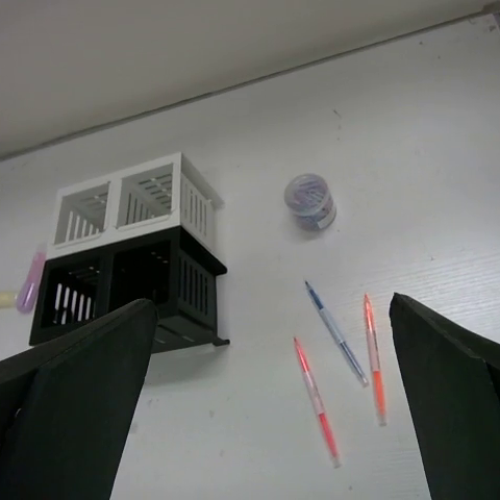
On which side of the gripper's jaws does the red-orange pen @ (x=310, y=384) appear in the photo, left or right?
Right

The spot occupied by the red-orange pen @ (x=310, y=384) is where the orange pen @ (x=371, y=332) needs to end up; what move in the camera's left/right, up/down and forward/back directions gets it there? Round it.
7 cm left, 6 cm down, 0 cm back

